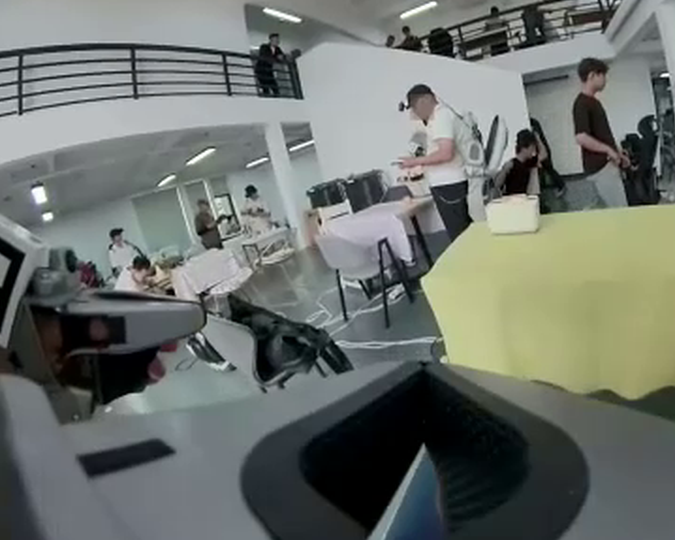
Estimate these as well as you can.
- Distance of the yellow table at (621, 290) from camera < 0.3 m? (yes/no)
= no
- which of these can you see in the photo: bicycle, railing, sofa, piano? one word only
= railing
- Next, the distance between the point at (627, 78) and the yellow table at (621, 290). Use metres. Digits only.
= 6.57
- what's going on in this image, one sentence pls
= A wide-angle view of a bright indoor hall with people standing and sitting around cloth-covered tables, and more people up on a railed balcony.
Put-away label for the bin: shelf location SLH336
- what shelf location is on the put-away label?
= The shelf location is SLH336.
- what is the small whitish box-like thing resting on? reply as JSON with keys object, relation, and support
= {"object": "small whitish box-like thing", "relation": "on", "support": "table with yellow-green cloth"}
